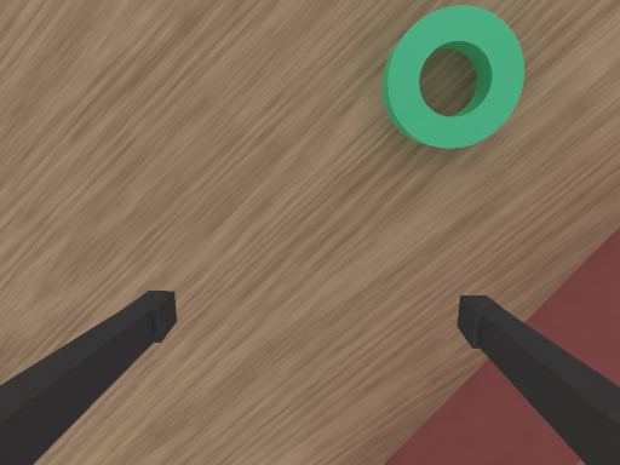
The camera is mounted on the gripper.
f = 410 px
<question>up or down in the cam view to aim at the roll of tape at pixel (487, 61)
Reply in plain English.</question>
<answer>To aim directly at the roll of tape, the end effector must shift, in its own camera frame, up.</answer>
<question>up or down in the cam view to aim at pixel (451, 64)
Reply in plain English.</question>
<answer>To aim directly at pixel (451, 64), the end effector must shift, in its own camera frame, up.</answer>
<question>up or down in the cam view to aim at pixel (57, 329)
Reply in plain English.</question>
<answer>To aim directly at pixel (57, 329), the end effector must shift, in its own camera frame, down.</answer>
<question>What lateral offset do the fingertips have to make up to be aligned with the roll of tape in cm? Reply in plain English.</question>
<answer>With respect to the gripper tips, the lateral displacement of the roll of tape is 7.5 centimeters to the right.</answer>
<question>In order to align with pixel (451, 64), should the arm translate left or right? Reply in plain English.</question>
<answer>To line up with pixel (451, 64), the gripper must shift right.</answer>
